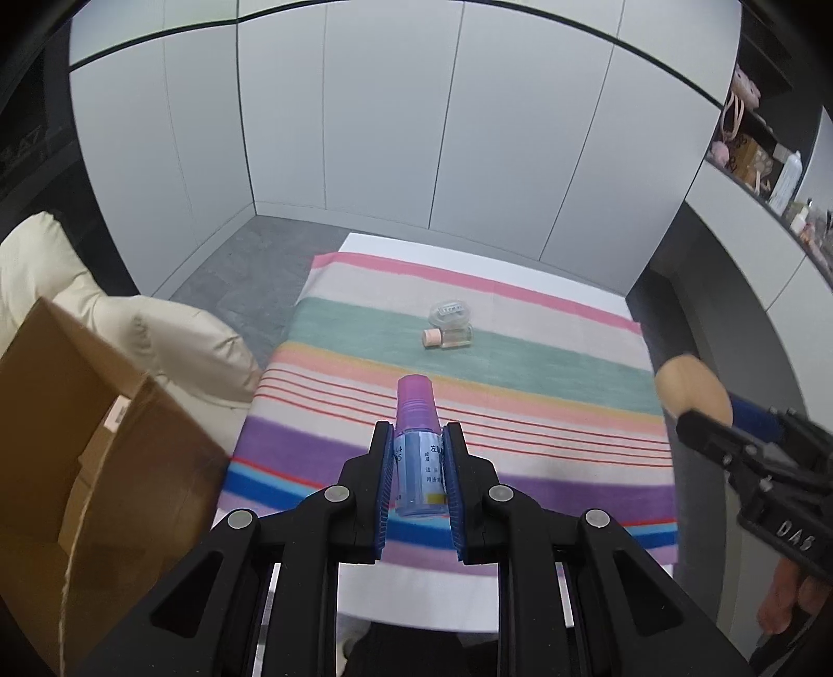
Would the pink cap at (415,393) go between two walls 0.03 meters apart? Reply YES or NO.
YES
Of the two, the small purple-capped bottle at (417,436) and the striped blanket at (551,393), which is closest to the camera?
the small purple-capped bottle
